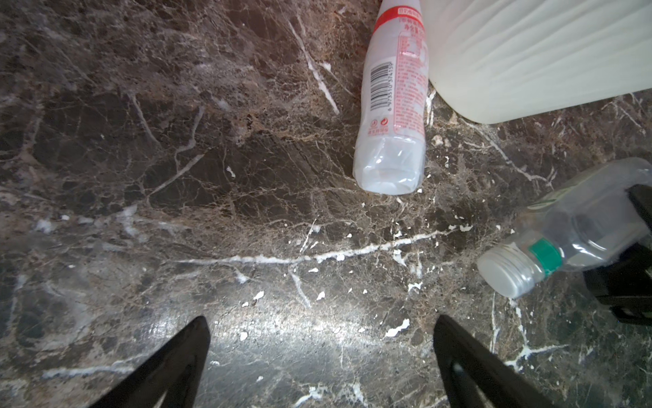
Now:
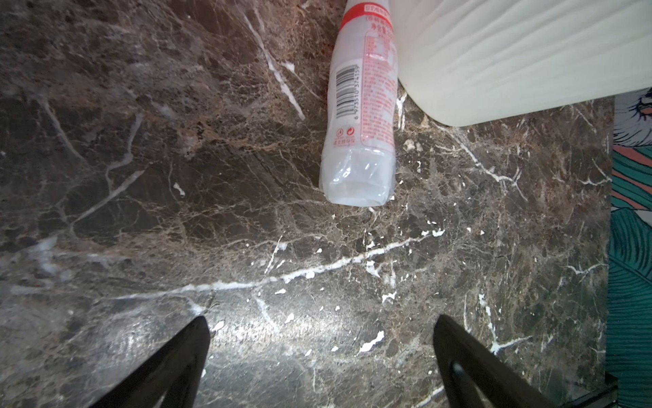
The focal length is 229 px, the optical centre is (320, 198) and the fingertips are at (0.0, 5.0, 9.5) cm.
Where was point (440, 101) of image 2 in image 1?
[469, 98]
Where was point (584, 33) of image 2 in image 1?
[605, 32]
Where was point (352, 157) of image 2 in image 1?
[385, 145]
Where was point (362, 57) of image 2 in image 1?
[396, 55]
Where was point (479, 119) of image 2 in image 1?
[509, 116]
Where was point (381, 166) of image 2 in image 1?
[413, 153]
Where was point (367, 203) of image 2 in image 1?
[398, 190]
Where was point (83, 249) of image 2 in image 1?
[155, 217]
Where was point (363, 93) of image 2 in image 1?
[396, 87]
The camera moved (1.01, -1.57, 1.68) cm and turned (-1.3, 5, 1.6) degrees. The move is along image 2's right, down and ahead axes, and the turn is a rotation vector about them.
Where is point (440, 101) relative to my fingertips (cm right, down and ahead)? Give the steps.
Match in image 1: (469, 98)
Lens distortion: small
Without the rotation = (469, 98) rotated by (1.3, -5, -1.6) degrees = (441, 93)
Parallax in y = 93 − 101 = -8 px, too small to triangulate
Depth ≈ 23.0 cm
Right of the camera ≈ 12.1 cm
Down from the camera ≈ -9.1 cm
From the fingertips = (right, down, depth) − fingertips = (12.1, -9.1, 23.0) − (0.0, 5.0, 9.5) = (12.1, -14.1, 13.5) cm
Between the fingers? no
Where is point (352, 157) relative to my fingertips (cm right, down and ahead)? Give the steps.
Match in image 1: (385, 145)
Lens distortion: small
Without the rotation = (385, 145) rotated by (1.3, -5, -1.6) degrees = (363, 139)
Parallax in y = 139 − 157 = -18 px
Pixels from centre = 139 − 198 = -59 px
Depth = (focal length × move down − pixels from centre × move ahead) / parallax = (229 × (-1.57) − (-59) × 1.68) / (-18) = (-359.53 − (-99.12)) / (-18) = -260.41 / (-18) = 14.5 cm
Right of the camera ≈ 2.0 cm
Down from the camera ≈ -2.4 cm
From the fingertips = (right, down, depth) − fingertips = (2.0, -2.4, 14.5) − (0.0, 5.0, 9.5) = (2.0, -7.4, 5.0) cm
Between the fingers? no
